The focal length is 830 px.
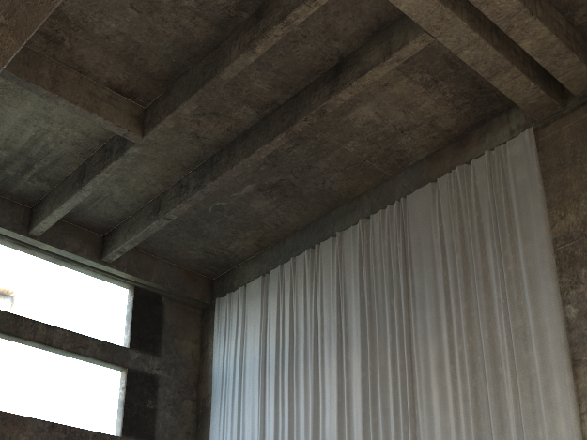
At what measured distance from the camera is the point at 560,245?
11188mm

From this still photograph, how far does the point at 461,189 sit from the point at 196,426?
732 centimetres

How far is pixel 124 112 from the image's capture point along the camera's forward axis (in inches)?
505

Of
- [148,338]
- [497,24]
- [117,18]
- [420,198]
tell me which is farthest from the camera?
[148,338]

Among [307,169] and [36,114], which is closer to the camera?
[36,114]

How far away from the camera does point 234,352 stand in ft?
52.1

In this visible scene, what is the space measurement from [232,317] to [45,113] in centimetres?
530

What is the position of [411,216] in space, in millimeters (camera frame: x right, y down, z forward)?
(1914, -59, 13466)

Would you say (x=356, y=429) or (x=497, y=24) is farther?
(x=356, y=429)

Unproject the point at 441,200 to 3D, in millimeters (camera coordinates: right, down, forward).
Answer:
(2327, -307, 13057)

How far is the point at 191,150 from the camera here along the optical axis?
14.0 m

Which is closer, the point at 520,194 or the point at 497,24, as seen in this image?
the point at 497,24

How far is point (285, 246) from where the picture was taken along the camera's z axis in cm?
1616

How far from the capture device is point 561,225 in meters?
11.3

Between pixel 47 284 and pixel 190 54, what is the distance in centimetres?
3165

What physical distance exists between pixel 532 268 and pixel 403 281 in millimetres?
2397

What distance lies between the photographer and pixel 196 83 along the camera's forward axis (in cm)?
1207

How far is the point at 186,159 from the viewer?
14.2 metres

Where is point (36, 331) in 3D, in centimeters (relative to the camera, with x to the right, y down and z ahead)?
(-454, 199, 1488)

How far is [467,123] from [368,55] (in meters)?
2.40

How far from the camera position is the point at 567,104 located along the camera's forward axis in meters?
12.1

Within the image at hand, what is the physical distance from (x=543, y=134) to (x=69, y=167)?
772 centimetres

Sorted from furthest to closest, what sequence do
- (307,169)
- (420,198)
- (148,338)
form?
(148,338), (307,169), (420,198)
